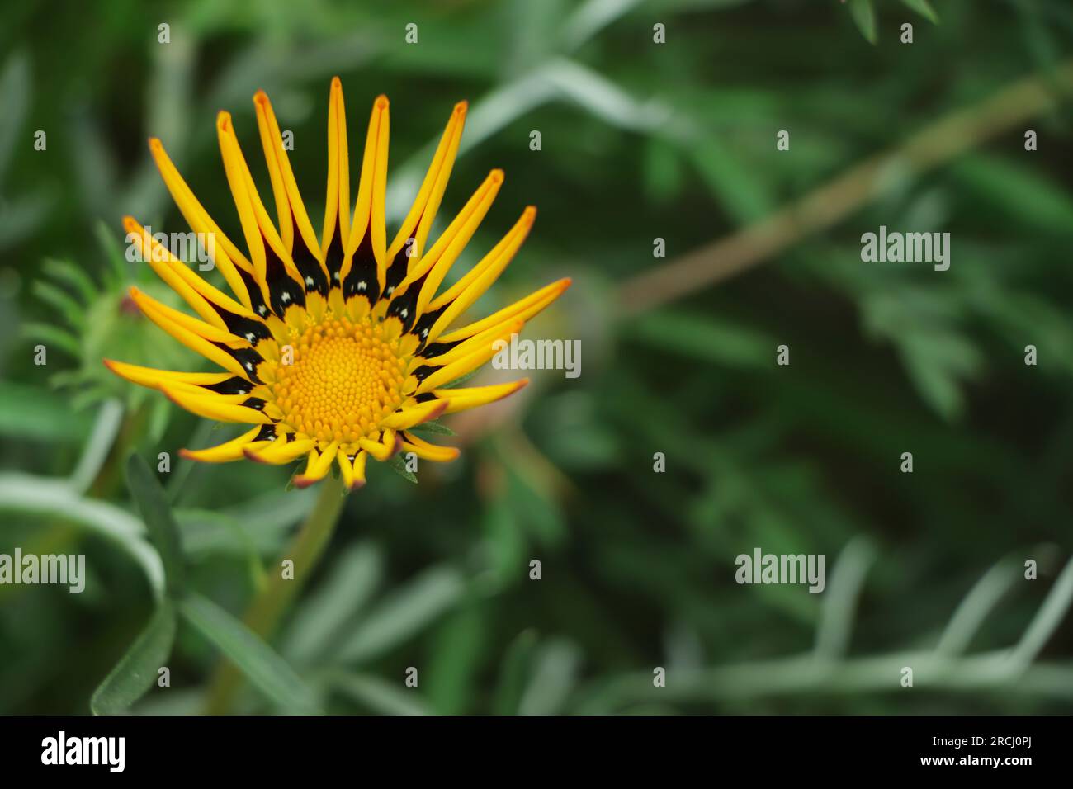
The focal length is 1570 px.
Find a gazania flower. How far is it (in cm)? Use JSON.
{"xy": [331, 307], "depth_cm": 26.2}
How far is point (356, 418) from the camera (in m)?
0.246
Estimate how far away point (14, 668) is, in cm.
42.5
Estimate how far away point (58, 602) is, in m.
0.434
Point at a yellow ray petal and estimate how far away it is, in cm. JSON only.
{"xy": [338, 172], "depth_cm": 23.7}
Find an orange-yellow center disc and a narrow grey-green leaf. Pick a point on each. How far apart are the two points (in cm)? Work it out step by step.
Orange-yellow center disc: at (339, 380), depth ~ 25.1 cm
Narrow grey-green leaf: at (158, 521), depth ~ 27.1 cm
Difference in the image plane ~ 4.2 cm
Depth difference = 27.1 - 25.1 = 2.0 cm
Total distance = sqrt(difference in the image plane**2 + depth difference**2) = sqrt(4.2**2 + 2.0**2) = 4.7 cm
